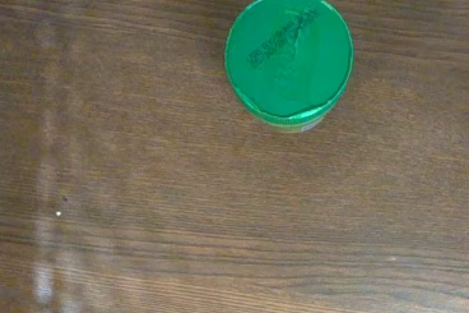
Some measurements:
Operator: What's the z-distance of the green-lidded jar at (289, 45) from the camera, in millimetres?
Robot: 210 millimetres
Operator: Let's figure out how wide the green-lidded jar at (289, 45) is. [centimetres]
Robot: 6.5 centimetres
